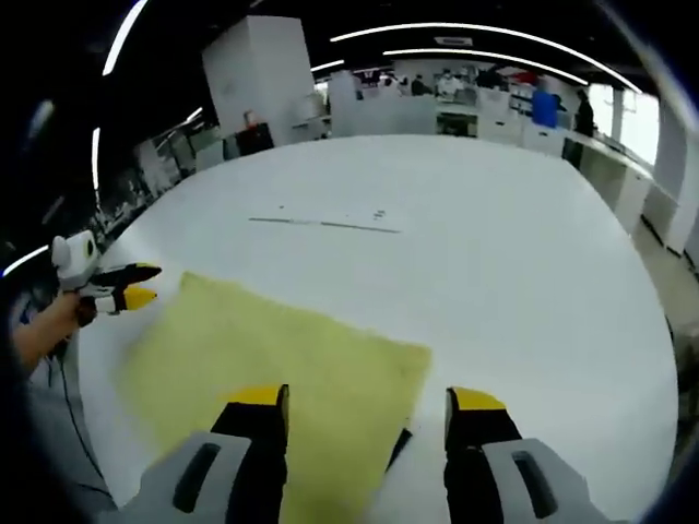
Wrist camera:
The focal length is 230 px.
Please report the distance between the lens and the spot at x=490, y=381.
~146 mm

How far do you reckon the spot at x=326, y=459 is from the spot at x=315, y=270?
~197 mm

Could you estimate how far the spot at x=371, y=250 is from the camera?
~272 mm

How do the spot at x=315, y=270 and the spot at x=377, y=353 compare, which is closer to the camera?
the spot at x=377, y=353

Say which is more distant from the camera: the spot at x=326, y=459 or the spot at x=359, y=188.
the spot at x=359, y=188

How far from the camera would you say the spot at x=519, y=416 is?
~118 mm

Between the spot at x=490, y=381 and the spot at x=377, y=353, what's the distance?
~94 mm

